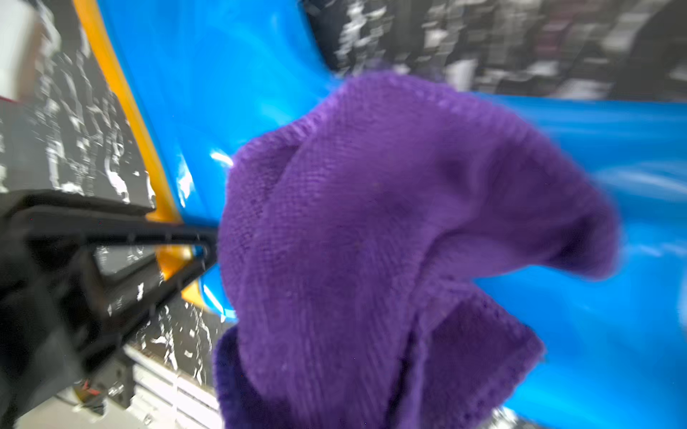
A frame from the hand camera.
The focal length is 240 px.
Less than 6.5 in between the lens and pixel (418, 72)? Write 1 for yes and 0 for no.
1
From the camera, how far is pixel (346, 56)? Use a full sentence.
The z-distance from the camera to pixel (346, 56) is 139 mm.
